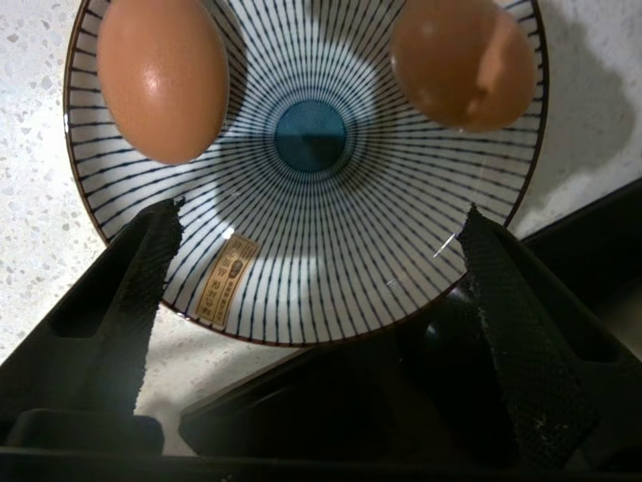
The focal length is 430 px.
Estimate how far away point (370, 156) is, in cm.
18.7
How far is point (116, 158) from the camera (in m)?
0.159
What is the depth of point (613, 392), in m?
0.072
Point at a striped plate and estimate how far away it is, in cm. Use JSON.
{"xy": [318, 281], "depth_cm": 19.7}
